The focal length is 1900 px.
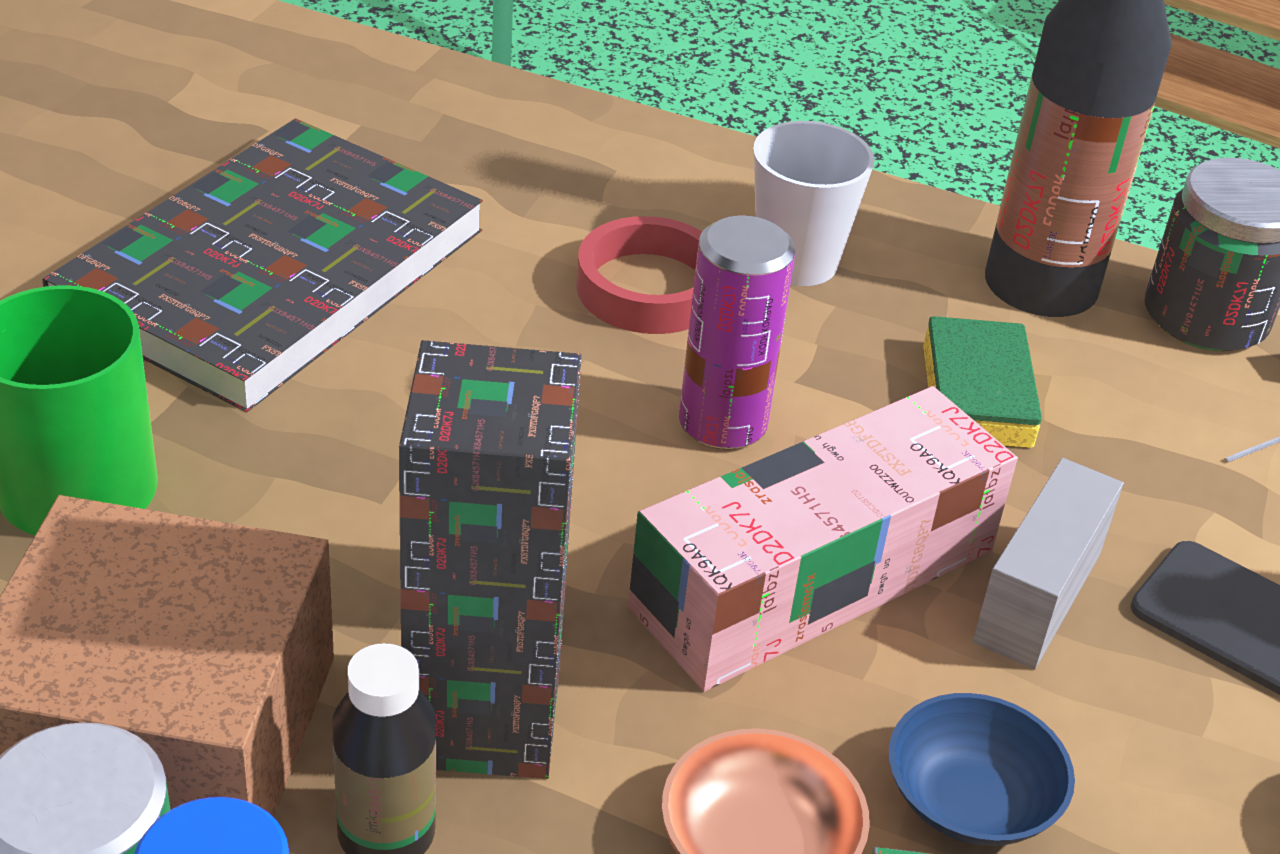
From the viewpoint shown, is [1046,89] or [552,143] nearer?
[1046,89]

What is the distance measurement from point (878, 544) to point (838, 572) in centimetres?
2.7

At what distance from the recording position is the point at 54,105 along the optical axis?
4.359ft

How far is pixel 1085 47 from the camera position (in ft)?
3.638

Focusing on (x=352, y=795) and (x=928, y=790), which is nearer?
(x=352, y=795)

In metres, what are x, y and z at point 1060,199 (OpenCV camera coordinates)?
(0.260, -0.141, 1.171)

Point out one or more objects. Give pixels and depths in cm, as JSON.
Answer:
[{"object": "box", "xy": [487, 547], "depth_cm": 81.3}]

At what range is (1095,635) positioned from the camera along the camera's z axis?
39.96 inches

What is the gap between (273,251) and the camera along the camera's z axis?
3.865 ft

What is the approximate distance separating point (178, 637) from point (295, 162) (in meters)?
0.485

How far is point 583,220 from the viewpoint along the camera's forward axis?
1271 millimetres

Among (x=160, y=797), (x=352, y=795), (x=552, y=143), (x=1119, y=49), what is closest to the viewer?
(x=160, y=797)

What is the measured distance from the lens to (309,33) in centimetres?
142.9

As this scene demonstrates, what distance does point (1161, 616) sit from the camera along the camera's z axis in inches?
40.07

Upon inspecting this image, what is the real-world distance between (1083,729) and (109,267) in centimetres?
63.2

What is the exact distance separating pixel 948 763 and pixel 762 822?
0.103 m

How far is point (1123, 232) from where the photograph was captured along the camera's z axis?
2.552 m

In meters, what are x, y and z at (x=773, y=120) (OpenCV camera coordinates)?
(0.190, -0.437, 2.701)
